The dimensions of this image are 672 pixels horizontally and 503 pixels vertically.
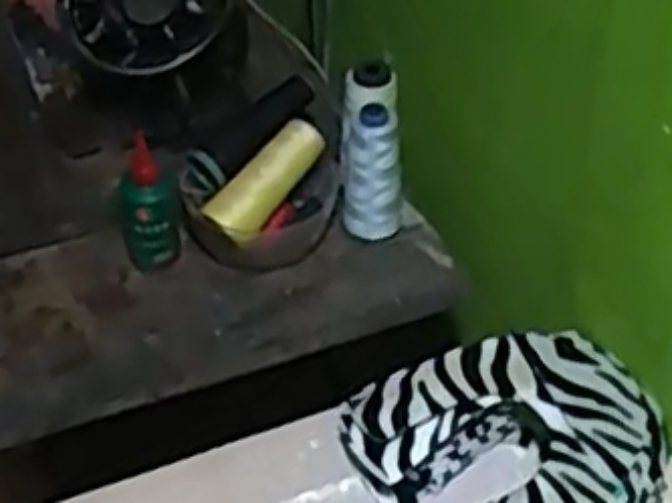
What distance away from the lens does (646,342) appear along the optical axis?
0.810m

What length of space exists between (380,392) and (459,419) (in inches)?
2.05

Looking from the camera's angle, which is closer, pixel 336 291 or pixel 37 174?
pixel 336 291

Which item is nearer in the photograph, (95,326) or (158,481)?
(158,481)

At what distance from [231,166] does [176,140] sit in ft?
0.403

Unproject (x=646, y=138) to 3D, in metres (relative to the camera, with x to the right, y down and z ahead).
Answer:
(0.195, -0.071, 0.760)

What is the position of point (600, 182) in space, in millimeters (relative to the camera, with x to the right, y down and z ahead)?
(183, -48, 839)

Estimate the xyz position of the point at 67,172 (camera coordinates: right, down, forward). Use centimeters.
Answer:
(-23.8, -7.0, 104.2)

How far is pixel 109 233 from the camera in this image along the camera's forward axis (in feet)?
3.091

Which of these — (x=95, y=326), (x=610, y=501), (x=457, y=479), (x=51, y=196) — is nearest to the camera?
(x=610, y=501)

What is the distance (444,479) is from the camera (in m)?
0.778

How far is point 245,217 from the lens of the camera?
928 millimetres

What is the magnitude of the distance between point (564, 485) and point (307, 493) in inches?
6.38

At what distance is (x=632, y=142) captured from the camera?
31.07 inches

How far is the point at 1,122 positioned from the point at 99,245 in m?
0.226

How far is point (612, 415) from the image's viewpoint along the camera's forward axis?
0.740m

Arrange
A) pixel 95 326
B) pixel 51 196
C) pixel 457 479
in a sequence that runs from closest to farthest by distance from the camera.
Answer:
pixel 457 479 < pixel 95 326 < pixel 51 196

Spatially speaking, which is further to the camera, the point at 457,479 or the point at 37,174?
the point at 37,174

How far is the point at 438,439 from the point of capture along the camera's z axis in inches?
29.80

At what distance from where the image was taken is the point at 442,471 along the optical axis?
77.7 centimetres

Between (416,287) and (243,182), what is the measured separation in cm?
15.7

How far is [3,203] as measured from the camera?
1070mm

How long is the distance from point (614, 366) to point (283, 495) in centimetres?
22.4
